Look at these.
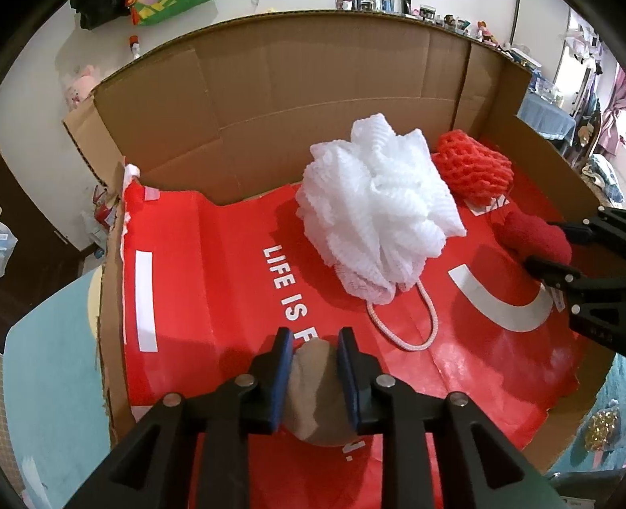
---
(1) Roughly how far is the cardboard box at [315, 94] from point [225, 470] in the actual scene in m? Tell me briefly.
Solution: Somewhere around 0.190 m.
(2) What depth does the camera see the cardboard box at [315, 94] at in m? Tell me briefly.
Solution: 0.140 m or so.
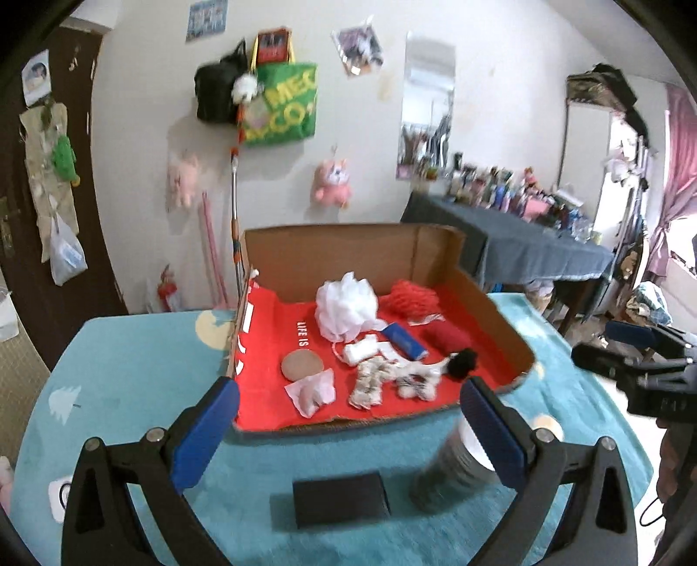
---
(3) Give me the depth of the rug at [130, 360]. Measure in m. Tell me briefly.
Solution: Looks like 0.307 m.
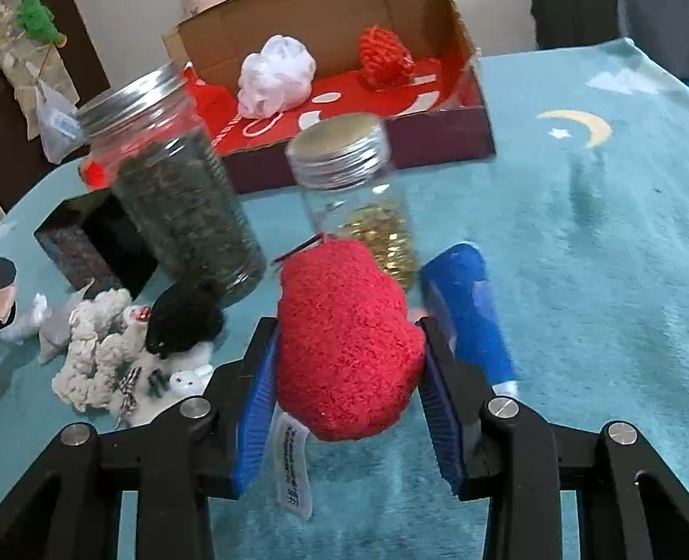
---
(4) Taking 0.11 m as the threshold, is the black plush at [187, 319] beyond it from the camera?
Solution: Yes.
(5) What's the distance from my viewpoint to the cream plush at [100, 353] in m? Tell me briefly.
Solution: The camera is 0.181 m from the cream plush at [100, 353].
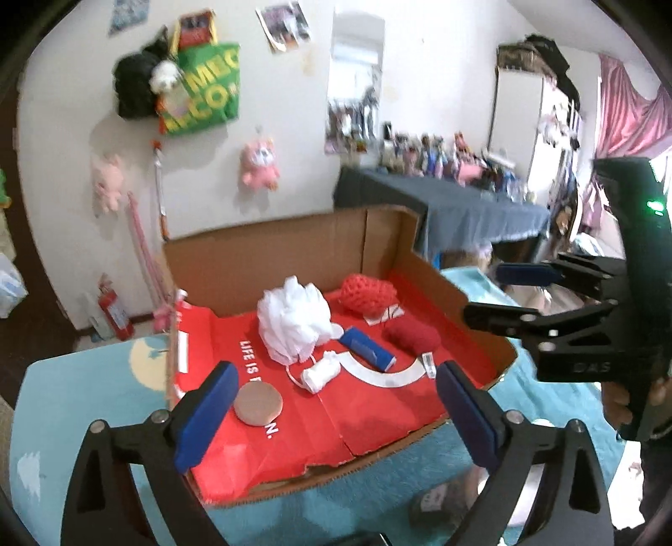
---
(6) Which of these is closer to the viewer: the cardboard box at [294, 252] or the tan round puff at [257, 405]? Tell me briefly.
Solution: the tan round puff
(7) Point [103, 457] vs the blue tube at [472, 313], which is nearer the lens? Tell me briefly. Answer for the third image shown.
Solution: Point [103, 457].
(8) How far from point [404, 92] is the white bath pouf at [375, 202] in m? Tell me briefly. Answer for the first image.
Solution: Straight line: 0.125 m.
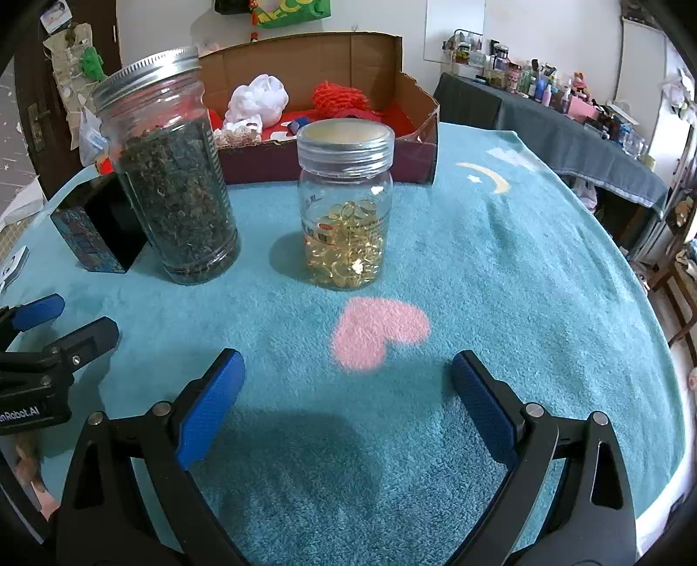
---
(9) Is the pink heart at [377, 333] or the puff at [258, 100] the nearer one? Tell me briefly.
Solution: The pink heart is nearer the lens.
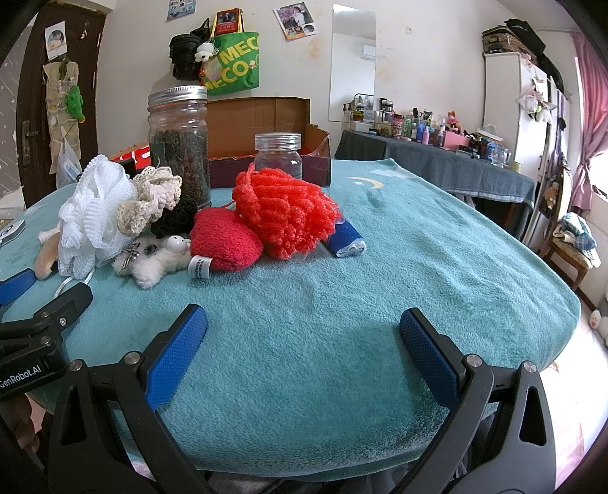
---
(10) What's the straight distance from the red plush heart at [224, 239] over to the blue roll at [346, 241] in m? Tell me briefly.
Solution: It's about 0.081 m.
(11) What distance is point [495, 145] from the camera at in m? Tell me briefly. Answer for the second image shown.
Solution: It's about 1.218 m away.
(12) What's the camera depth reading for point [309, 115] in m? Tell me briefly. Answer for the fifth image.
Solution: Roughly 0.360 m from the viewpoint.
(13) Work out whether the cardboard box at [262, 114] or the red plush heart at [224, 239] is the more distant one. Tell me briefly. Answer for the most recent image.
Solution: The cardboard box, I'd say.
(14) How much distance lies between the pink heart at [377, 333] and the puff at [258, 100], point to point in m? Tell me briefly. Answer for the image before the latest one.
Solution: Estimated: 0.328 m.
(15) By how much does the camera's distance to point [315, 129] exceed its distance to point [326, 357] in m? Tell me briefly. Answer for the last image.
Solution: Roughly 0.269 m farther from the camera.
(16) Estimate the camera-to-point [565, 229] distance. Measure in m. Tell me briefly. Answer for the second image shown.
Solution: Approximately 1.138 m.
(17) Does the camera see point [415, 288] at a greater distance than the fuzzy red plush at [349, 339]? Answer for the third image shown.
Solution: Yes.
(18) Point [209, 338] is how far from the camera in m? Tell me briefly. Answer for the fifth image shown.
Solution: 0.120 m or so.
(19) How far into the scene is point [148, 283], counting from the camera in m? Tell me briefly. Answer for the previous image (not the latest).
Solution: 0.143 m or so.
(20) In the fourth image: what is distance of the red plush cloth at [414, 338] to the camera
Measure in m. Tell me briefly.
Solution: Around 0.315 m.
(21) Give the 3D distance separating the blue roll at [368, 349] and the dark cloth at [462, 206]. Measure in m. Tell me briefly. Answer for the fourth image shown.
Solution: Approximately 0.770 m.
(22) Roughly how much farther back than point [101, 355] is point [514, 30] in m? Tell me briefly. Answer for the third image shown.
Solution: 0.934 m, approximately.
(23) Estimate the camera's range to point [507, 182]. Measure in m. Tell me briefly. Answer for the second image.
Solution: 1.206 m or so.
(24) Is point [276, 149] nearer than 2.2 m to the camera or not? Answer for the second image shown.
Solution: Yes.
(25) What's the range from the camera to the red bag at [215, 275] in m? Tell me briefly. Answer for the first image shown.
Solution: It's about 0.141 m away.
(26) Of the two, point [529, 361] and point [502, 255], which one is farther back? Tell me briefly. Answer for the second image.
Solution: Point [502, 255], it's more distant.
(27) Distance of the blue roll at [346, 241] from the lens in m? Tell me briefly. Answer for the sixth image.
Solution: Estimated at 0.161 m.
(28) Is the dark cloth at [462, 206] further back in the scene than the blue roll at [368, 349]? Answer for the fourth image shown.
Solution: Yes.
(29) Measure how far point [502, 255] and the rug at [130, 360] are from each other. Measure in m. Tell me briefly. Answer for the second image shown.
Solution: They're about 1.067 m apart.
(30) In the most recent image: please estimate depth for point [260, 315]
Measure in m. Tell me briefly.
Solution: Around 0.113 m.
